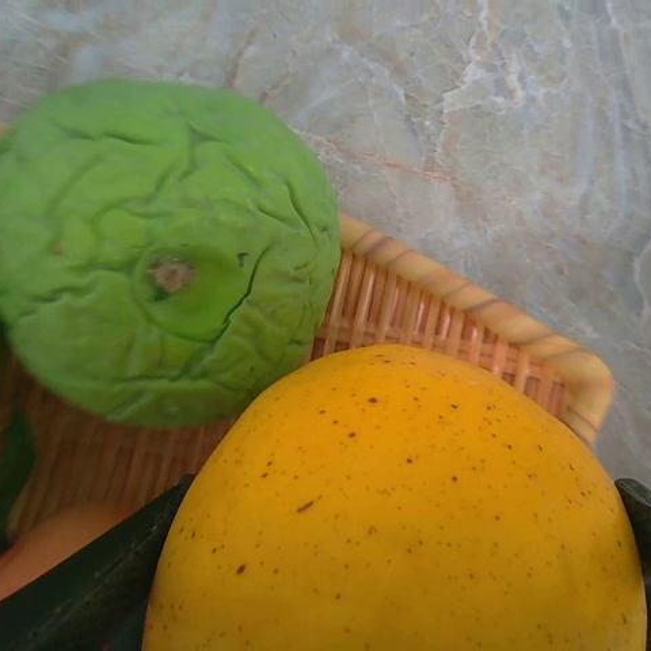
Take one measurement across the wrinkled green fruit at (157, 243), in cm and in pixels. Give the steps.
Real size: about 6.1 cm
Opposite edges: (127, 422), (184, 84)
Size in the image = sqrt((184 - 127)^2 + (422 - 84)^2) = 343 px
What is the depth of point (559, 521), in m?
0.072
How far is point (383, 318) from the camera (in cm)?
14.9
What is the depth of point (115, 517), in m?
0.124
